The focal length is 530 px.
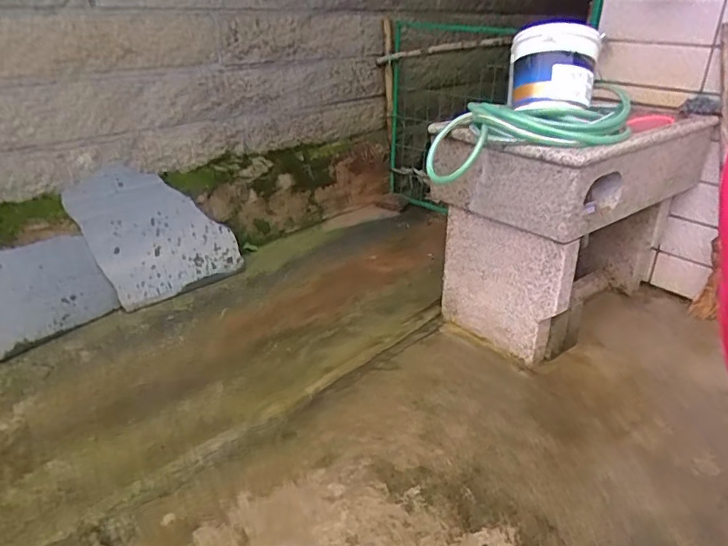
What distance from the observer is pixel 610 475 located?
1241 mm

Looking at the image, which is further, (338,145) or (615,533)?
(338,145)

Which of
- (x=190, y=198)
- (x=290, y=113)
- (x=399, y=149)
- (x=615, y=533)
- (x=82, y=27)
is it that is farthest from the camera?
(x=399, y=149)

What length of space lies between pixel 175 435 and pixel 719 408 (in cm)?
149.7

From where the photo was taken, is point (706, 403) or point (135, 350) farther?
point (135, 350)

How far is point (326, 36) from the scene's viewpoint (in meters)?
2.201

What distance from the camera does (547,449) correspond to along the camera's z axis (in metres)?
1.319

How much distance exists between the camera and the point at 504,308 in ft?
5.195

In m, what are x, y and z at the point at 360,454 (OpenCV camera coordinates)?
(-0.009, 0.448, 1.314)

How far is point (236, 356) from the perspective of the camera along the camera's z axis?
1779 mm

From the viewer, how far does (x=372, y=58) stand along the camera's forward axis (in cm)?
239.9

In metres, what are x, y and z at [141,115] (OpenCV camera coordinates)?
(-0.786, -0.558, 1.879)

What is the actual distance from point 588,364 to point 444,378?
467 millimetres

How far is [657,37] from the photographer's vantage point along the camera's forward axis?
1627 millimetres

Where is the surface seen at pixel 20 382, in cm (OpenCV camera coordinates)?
(-103.3, 33.1, 162.1)

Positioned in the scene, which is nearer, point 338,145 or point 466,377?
point 466,377

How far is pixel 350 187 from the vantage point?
2.550m

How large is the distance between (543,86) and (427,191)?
130.6cm

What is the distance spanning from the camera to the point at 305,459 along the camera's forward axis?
129.8cm

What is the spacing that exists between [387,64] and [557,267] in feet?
4.852

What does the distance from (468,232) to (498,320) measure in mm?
287

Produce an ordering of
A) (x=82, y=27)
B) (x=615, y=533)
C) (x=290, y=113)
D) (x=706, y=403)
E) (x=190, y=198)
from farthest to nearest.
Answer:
1. (x=290, y=113)
2. (x=190, y=198)
3. (x=82, y=27)
4. (x=706, y=403)
5. (x=615, y=533)

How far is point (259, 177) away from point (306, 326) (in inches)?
27.21
